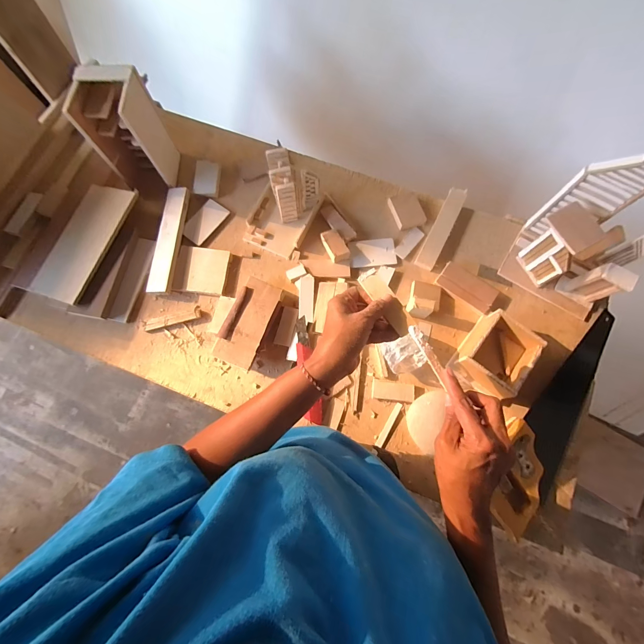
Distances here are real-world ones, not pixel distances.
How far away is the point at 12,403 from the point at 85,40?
1.394 meters

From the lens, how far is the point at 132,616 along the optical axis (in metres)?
0.151

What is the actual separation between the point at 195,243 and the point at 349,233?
297 millimetres

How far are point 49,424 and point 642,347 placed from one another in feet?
8.040

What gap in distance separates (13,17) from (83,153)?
22.8 centimetres

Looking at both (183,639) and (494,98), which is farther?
(494,98)

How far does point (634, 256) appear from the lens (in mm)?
503

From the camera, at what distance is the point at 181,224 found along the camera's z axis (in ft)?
1.937

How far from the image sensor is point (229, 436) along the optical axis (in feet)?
1.060

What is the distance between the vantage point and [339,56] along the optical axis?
33.92 inches

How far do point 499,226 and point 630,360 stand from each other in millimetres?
1144

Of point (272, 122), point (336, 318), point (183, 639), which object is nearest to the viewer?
point (183, 639)

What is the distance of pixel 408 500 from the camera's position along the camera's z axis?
31.5cm

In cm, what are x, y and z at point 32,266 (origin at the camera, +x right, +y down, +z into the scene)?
(-53.0, -10.2, 56.0)

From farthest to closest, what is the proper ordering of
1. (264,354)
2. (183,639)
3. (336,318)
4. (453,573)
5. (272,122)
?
(272,122) → (264,354) → (336,318) → (453,573) → (183,639)

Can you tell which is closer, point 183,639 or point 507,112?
point 183,639

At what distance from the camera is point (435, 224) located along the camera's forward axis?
0.593 meters

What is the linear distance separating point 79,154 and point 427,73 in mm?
875

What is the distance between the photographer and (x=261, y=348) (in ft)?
1.730

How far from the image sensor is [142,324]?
557 mm

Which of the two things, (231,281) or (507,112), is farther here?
(507,112)

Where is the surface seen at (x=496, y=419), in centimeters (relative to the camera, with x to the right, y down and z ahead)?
(16.9, 9.4, 29.7)

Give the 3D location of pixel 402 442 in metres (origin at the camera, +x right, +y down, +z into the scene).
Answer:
(0.132, 0.197, 0.500)
